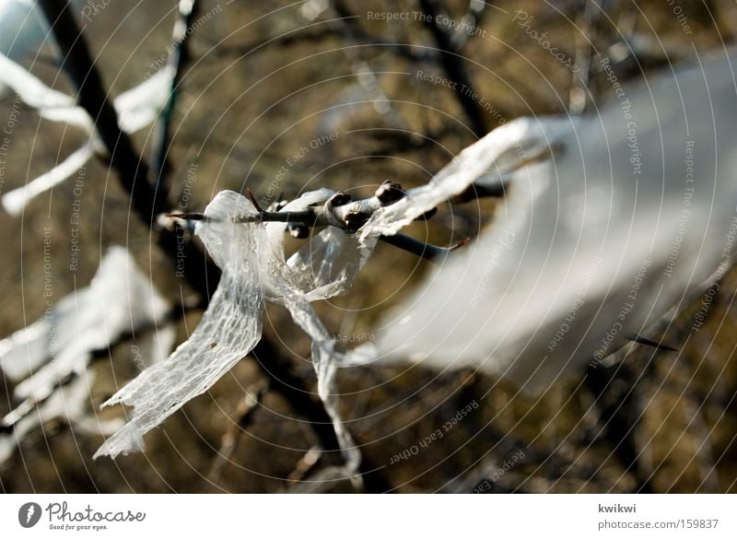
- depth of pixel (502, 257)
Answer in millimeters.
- 403mm
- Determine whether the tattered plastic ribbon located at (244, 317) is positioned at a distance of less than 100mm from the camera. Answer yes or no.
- No
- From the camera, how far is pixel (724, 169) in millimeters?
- 381mm
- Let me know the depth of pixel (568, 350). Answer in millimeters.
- 396mm
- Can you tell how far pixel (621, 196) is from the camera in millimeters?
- 385mm
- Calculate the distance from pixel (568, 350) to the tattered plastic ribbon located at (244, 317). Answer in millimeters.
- 144mm
